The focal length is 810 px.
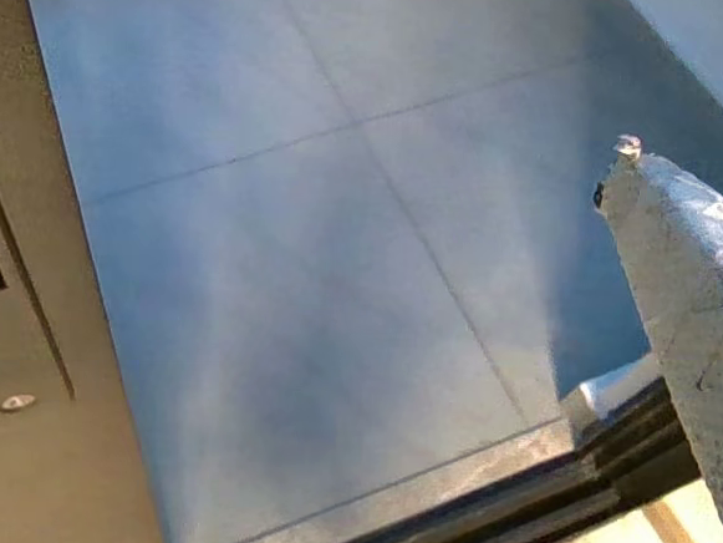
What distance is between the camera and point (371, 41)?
1587mm

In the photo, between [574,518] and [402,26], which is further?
[402,26]

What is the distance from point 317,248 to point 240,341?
213mm

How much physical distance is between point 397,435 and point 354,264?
285mm

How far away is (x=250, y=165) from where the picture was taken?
1.405 meters

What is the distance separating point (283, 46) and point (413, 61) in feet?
0.833

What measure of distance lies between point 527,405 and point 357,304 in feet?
0.965

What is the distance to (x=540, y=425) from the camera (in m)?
1.288

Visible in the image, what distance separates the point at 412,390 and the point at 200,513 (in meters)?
0.367

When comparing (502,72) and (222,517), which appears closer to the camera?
(222,517)

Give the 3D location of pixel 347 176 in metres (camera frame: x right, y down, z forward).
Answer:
(-0.030, -0.167, 1.433)

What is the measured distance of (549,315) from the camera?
1.377 metres

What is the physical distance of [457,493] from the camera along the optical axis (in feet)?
3.980

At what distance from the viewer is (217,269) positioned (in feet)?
4.268

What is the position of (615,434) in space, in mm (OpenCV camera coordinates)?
(332, 217, 1179)

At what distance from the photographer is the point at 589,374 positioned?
1342 mm

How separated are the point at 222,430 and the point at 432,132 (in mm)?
672

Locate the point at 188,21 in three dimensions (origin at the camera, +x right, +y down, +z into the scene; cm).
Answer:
(-33.9, -48.7, 152.9)

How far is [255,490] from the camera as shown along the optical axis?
3.795ft

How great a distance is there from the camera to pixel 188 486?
3.737 ft
